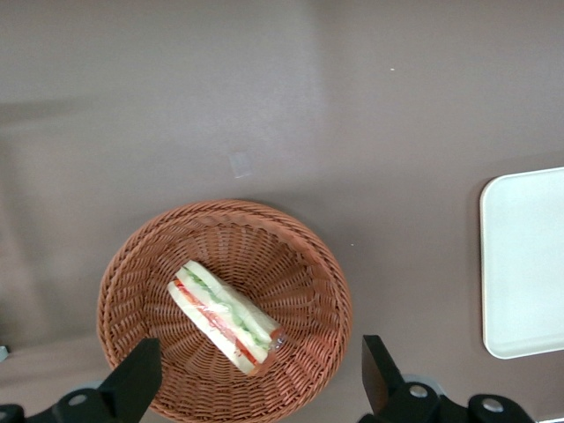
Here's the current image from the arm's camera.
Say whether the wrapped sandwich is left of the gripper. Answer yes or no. yes
